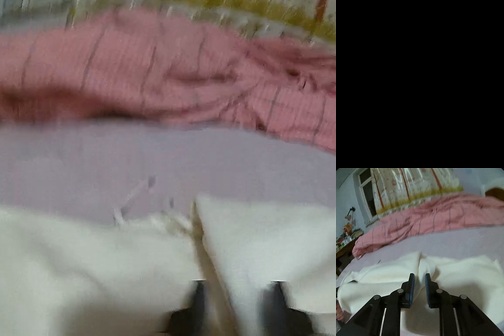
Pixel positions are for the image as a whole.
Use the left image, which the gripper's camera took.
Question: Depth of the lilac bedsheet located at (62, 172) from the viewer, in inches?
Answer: 12.1

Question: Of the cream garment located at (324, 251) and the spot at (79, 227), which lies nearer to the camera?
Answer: cream garment located at (324, 251)

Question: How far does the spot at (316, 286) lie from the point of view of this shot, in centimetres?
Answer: 12.0

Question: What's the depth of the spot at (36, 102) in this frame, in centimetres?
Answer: 45.0

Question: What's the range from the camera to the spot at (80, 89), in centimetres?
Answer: 43.0

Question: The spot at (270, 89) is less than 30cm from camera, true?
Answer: No.

